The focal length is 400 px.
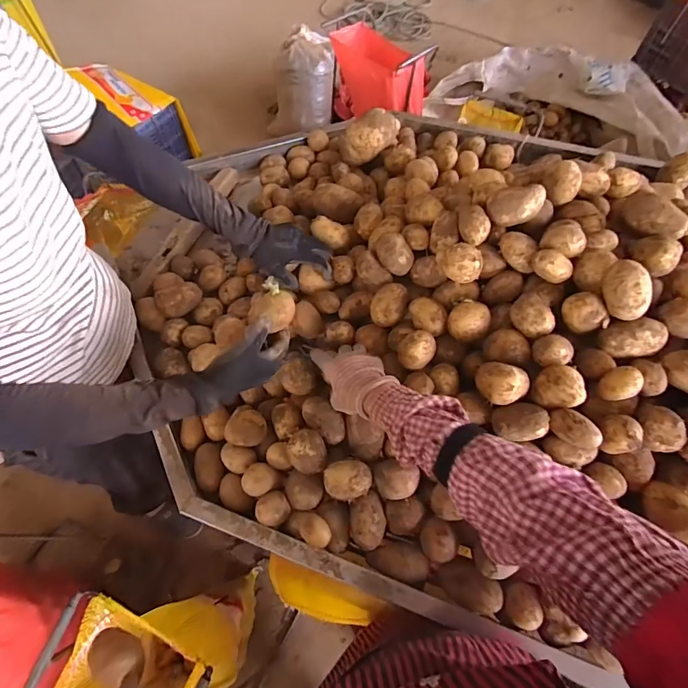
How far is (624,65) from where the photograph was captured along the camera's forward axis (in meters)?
1.563

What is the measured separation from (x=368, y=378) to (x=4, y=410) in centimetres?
39.3

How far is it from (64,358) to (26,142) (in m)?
0.264

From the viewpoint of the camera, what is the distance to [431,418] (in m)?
0.457

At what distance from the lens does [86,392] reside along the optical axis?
0.424 m

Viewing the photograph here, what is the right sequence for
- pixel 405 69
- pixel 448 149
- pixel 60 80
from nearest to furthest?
pixel 60 80 < pixel 448 149 < pixel 405 69

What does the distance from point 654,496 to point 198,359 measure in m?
0.648

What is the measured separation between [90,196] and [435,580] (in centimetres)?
112.1

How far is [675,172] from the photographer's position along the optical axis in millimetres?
771

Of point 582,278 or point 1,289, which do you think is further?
point 582,278

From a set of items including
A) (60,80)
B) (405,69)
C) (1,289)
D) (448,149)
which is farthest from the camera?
(405,69)

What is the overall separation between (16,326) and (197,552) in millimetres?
1031

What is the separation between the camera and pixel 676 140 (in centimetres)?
144.7

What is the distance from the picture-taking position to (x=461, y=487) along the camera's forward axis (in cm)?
38.8

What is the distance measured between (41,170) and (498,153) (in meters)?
0.809

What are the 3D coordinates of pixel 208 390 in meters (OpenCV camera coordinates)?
(-0.160, 0.055, 0.473)

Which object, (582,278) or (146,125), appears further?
(146,125)

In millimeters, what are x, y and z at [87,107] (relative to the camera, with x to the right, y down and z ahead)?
(-350, -323, 546)

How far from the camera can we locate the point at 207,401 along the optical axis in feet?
1.556

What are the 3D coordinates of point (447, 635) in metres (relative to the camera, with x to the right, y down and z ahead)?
(0.111, 0.313, 0.428)

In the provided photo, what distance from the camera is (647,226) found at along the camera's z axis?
57.3cm

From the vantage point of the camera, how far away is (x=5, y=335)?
0.474 m

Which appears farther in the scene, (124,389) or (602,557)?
(124,389)
